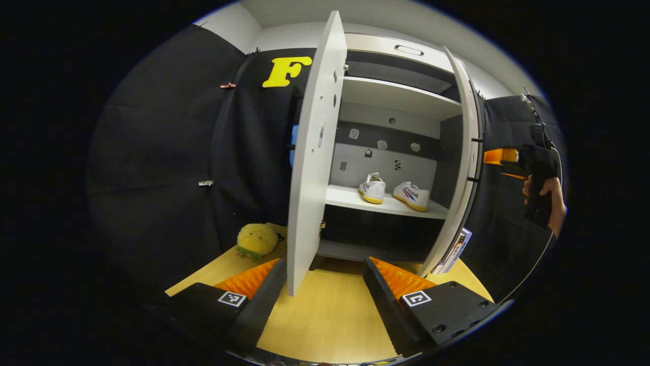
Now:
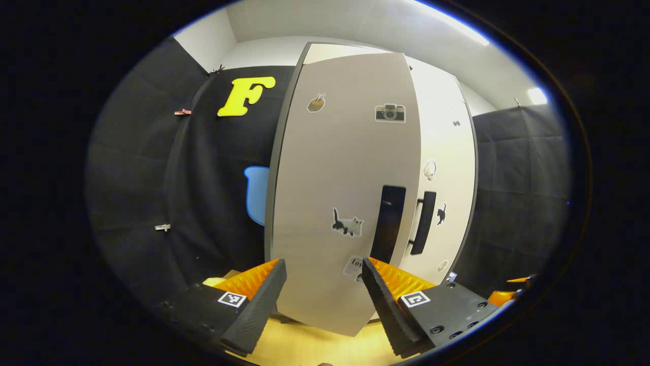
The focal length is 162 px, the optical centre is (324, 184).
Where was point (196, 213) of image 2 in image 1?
[240, 170]
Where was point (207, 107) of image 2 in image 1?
[250, 81]
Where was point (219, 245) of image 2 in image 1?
[259, 198]
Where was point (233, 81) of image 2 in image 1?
[273, 60]
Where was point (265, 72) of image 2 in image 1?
[299, 53]
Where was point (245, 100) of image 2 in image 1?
[287, 74]
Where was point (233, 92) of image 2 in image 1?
[275, 68]
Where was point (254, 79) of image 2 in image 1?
[292, 58]
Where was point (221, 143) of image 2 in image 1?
[267, 109]
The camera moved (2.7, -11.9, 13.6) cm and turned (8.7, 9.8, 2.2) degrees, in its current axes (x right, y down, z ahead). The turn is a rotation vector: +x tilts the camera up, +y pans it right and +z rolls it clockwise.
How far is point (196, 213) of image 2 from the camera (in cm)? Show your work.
Same point in image 1: (240, 170)
Lens distortion: too large to triangulate
Depth ≈ 64.4 cm
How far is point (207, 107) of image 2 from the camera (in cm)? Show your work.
Same point in image 1: (250, 81)
Lens distortion: too large to triangulate
Depth ≈ 64.2 cm
